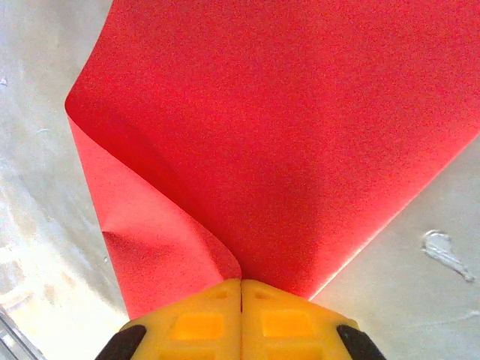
In end-effector terms, how much left/right and up/down until the tool tip points at the red sheet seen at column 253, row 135 in inches? Number only. Use signs: + is right and up.
Answer:
+0, +2
